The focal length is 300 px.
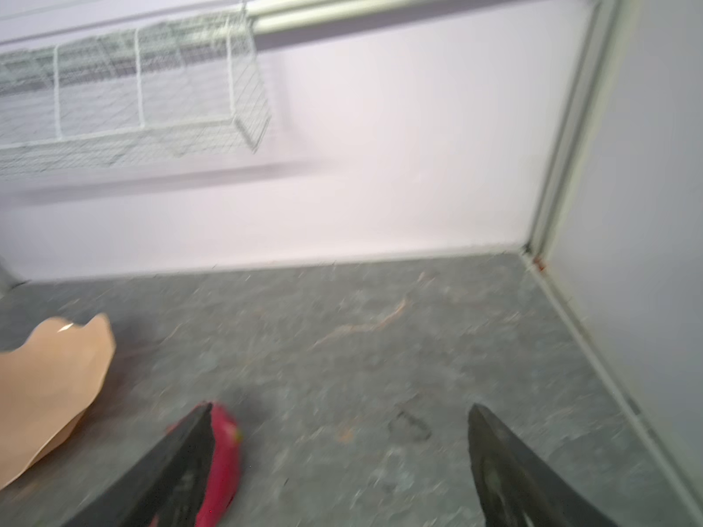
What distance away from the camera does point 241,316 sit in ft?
1.656

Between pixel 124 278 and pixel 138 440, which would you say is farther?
pixel 124 278

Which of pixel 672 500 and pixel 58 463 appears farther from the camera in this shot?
pixel 58 463

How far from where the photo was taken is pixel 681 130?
299 millimetres

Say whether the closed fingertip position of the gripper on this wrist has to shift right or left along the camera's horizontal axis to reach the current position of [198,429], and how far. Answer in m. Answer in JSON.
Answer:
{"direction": "left", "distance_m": 0.039}

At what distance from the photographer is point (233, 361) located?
1.444 feet

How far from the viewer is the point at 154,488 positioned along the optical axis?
0.065 meters

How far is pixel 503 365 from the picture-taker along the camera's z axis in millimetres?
394

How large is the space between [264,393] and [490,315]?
1.124 feet

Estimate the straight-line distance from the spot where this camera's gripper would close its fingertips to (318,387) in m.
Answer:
0.322

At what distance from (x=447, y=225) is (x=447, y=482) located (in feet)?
1.203

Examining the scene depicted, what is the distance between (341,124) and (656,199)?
1.254 ft

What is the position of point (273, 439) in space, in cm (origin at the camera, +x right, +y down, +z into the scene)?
(-9.4, 19.7, 35.5)

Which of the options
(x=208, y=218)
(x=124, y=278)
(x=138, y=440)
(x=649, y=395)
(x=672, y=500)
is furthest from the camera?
(x=124, y=278)

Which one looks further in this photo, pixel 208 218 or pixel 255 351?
pixel 208 218

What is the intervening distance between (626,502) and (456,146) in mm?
422

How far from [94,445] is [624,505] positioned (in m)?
0.584

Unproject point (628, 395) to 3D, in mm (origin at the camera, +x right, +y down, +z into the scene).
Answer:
(318, 142, 360)

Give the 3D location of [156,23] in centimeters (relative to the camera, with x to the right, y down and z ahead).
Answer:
(-24.1, -27.8, 34.4)

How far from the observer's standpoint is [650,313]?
1.131ft

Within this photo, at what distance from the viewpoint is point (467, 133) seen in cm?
44.8

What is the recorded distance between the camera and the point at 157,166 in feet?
1.592

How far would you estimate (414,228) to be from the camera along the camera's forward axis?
0.547m

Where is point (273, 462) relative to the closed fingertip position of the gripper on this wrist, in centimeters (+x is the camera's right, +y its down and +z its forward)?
(-8.4, 16.3, 24.1)

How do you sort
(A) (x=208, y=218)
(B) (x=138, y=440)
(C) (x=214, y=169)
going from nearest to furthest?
(B) (x=138, y=440) < (C) (x=214, y=169) < (A) (x=208, y=218)

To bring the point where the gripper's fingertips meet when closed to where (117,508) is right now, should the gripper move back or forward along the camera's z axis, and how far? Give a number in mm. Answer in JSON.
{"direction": "back", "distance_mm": 38}

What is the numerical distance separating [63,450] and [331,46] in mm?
601
